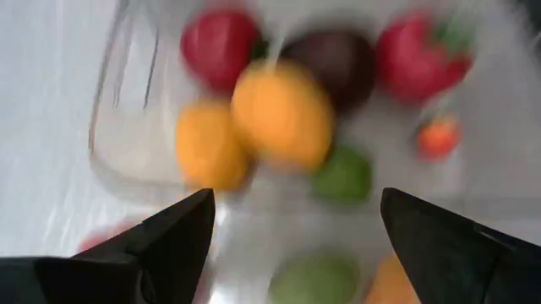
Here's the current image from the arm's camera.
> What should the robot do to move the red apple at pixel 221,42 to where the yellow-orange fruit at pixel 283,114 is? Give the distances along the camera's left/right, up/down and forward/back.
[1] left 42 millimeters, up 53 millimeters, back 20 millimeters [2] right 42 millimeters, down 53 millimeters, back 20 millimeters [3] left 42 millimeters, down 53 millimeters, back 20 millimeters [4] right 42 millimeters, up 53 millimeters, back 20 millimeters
[2] right 42 millimeters, down 53 millimeters, back 20 millimeters
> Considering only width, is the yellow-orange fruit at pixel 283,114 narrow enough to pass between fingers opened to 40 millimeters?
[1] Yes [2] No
[2] No
